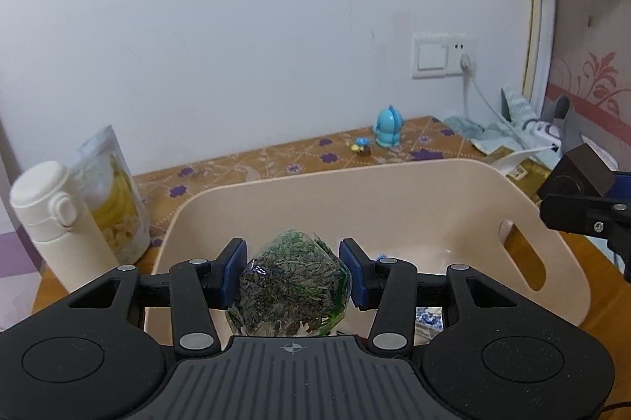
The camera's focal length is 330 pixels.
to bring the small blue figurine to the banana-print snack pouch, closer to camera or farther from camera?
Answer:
closer
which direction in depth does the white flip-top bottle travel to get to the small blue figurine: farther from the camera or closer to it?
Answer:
farther
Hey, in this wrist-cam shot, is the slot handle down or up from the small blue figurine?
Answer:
down
